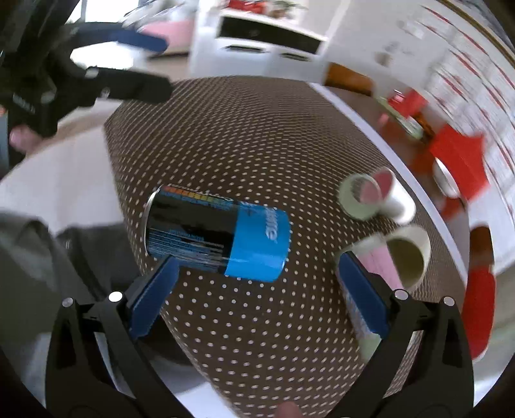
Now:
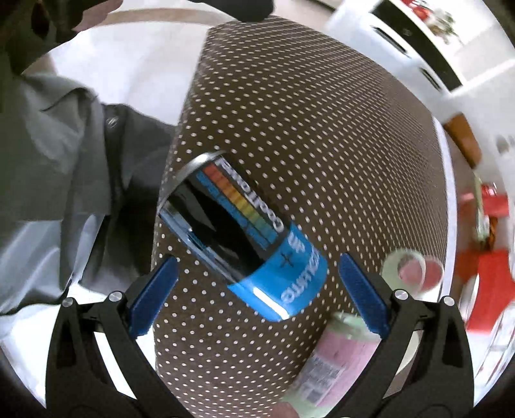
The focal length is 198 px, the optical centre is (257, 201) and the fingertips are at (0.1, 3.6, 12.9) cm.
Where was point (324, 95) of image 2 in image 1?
[213, 123]
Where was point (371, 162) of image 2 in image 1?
[275, 145]
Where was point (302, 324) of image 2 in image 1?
[298, 271]
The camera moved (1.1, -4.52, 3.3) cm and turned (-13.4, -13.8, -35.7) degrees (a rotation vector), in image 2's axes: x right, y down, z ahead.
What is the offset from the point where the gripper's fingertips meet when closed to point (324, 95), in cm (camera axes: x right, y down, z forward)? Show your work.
In image 1: (213, 123)
Lens distortion: too large to triangulate
Estimated depth ≈ 22.2 cm
Right of the camera ≈ 8.9 cm
Down from the camera ≈ -14.0 cm
Offset = (right, down, depth) - fingertips = (8.9, -14.0, 22.2) - (0.1, 3.6, 12.9) = (8.8, -17.6, 9.3) cm
Would the fingertips close on that exact spot? no
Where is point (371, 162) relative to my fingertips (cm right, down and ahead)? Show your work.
In image 1: (275, 145)
Lens distortion: too large to triangulate
Estimated depth ≈ 22.6 cm
Right of the camera ≈ 15.1 cm
Down from the camera ≈ -5.2 cm
Offset = (right, down, depth) - fingertips = (15.1, -5.2, 22.6) - (0.1, 3.6, 12.9) = (15.0, -8.8, 9.7) cm
Would the fingertips close on that exact spot? no
